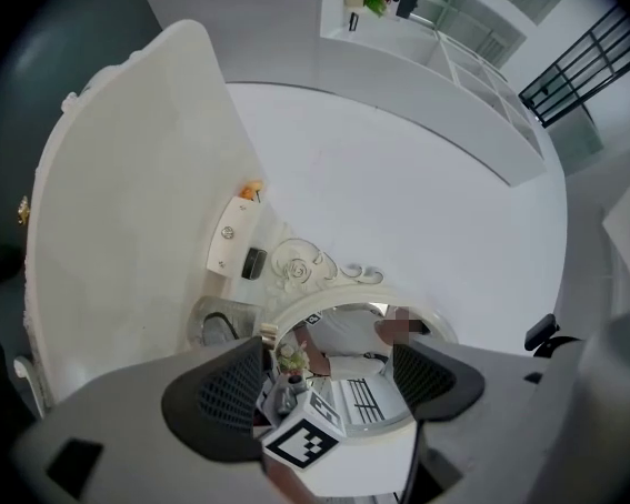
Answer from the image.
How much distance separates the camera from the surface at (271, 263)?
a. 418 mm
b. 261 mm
a
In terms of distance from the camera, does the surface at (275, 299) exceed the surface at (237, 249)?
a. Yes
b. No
a
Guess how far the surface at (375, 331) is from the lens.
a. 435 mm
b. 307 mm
a
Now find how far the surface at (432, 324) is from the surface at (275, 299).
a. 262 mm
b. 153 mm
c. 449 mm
c
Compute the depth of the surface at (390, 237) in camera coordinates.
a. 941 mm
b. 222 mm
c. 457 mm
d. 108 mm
c
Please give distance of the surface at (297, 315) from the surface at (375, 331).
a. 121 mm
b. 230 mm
b
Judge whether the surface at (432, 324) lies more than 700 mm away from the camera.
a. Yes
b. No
b
